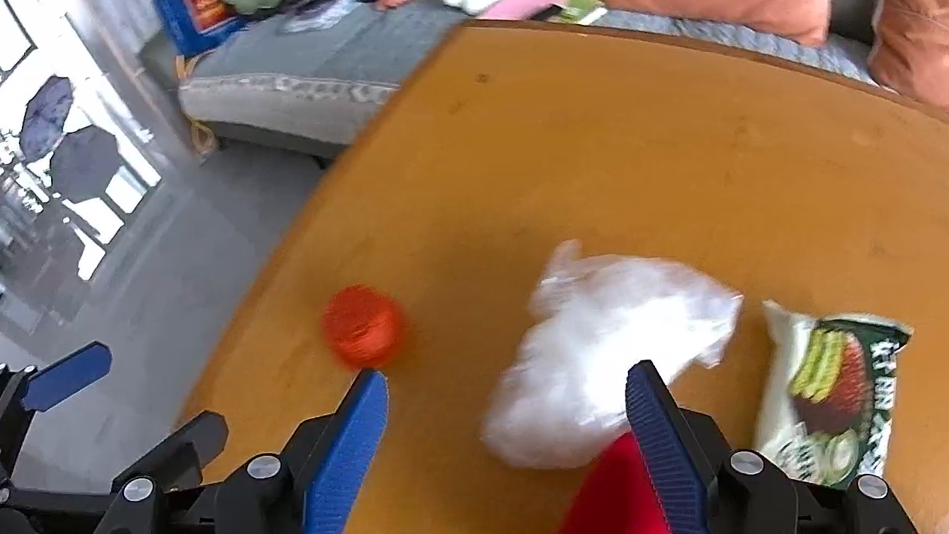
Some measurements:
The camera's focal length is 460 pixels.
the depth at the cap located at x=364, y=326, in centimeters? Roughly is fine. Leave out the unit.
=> 21
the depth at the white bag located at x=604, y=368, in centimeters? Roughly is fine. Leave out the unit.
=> 16
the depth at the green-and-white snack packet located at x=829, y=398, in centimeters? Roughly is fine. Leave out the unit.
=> 15
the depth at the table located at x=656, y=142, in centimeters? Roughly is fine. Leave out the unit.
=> 28
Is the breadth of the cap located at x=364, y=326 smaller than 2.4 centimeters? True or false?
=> False.
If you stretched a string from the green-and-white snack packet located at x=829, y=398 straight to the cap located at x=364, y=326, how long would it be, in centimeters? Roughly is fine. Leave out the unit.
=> 21
